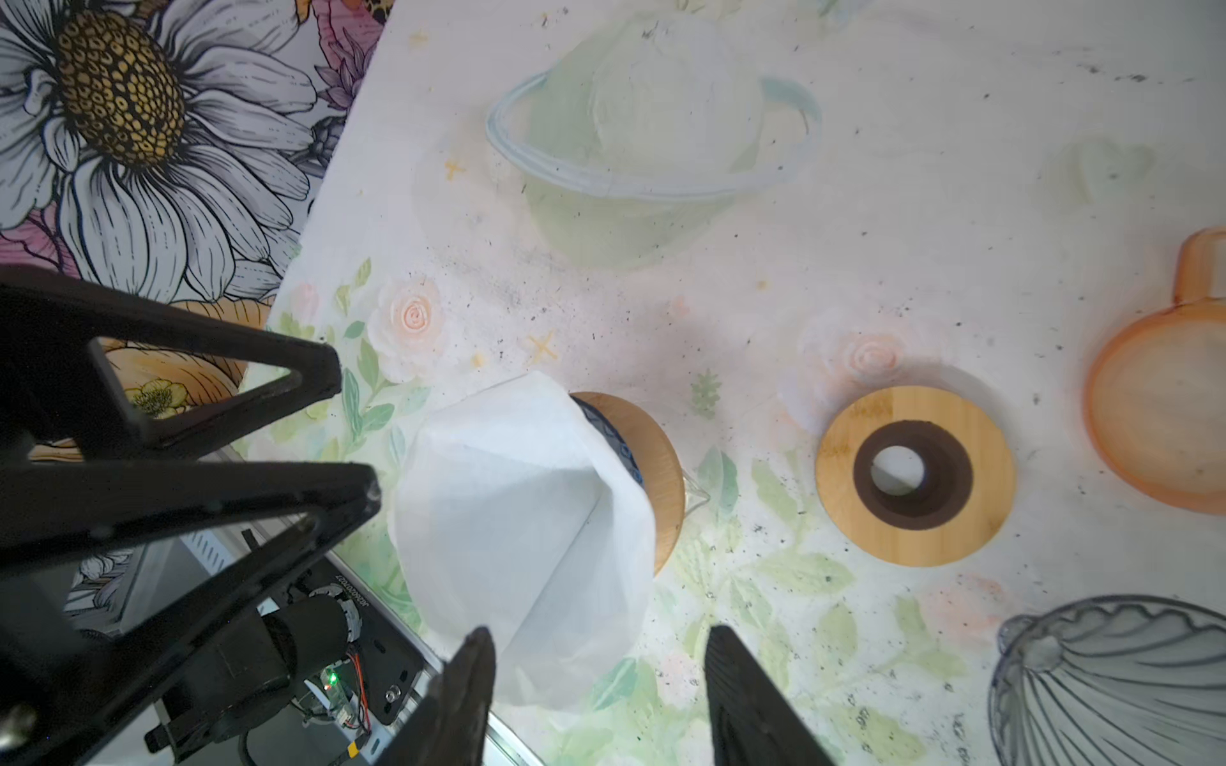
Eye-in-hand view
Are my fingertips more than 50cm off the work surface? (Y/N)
N
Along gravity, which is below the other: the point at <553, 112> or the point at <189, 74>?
The point at <553, 112> is lower.
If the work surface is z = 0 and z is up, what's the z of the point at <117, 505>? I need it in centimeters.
It's 28.2cm up.
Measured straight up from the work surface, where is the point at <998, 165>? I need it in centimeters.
Its height is 0.0cm.
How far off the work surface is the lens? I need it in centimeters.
The camera is at 32.7cm.
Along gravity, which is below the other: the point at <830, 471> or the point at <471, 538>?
The point at <830, 471> is lower.
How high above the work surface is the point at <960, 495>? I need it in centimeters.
It's 2.8cm up.
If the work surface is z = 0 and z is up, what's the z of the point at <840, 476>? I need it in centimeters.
It's 2.7cm up.
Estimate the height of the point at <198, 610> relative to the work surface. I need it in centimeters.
It's 26.3cm up.
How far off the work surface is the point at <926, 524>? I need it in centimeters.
Its height is 2.8cm.
